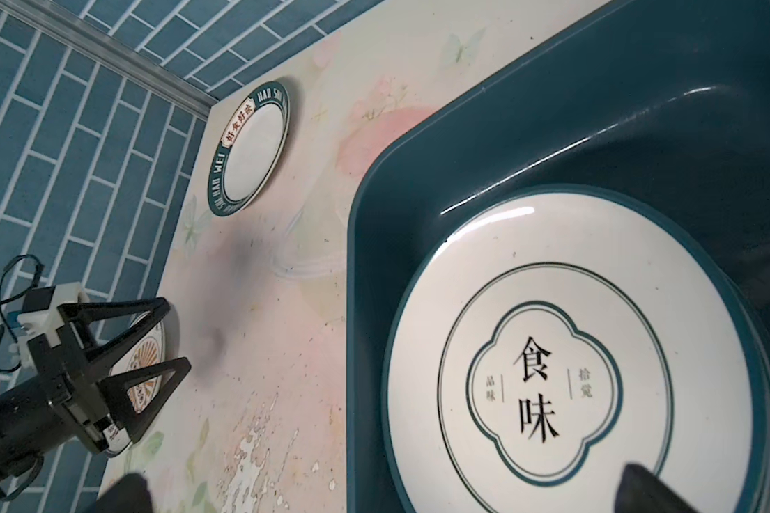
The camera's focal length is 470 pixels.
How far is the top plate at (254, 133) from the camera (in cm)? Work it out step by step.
Physical span ≈ 18.4 cm
Edge pixels: (215, 214), (281, 83)
Span in pixels = √((281 − 215)² + (214 − 83)²) = 147 px
Depth = focal length × physical span ÷ span in pixels = 470 × 18.4 ÷ 147 = 58.8 cm
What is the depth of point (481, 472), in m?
0.233
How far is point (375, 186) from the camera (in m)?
0.329
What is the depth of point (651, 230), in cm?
20.4
